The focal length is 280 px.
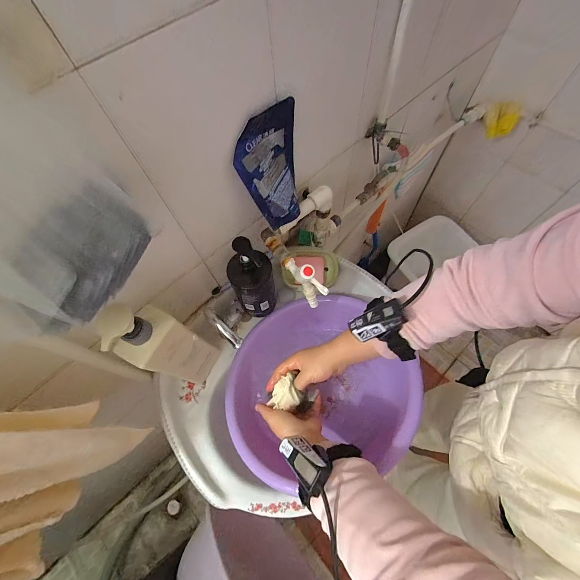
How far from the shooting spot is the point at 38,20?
0.629ft

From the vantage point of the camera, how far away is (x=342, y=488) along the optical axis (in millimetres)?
312

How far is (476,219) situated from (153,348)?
127.8 cm

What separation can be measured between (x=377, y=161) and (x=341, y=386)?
508 mm

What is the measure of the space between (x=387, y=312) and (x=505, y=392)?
15.9 cm

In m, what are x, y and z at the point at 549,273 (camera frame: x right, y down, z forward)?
(0.223, -0.014, 0.240)

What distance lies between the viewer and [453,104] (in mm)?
772

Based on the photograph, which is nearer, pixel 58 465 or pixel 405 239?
pixel 58 465

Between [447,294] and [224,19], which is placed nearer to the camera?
[224,19]

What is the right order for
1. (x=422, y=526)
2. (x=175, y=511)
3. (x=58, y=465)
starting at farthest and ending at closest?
(x=175, y=511) > (x=58, y=465) > (x=422, y=526)

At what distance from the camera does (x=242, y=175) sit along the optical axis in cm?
39.4

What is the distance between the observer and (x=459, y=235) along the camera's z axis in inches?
42.10

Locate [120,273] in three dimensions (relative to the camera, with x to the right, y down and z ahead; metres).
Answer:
(-0.155, -0.016, 0.257)

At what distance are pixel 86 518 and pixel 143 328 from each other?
1.153 metres

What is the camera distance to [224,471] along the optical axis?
1.597ft

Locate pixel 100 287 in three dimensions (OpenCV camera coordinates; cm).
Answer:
(-17.2, -0.3, 25.4)

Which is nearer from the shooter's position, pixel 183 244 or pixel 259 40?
pixel 259 40

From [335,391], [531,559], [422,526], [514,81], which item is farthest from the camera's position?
[514,81]

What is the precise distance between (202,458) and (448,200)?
122.2cm

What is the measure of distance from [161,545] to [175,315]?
108.1 centimetres

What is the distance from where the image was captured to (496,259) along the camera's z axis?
0.959 ft

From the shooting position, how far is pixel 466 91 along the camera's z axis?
759 millimetres

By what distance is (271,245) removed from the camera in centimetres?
49.1
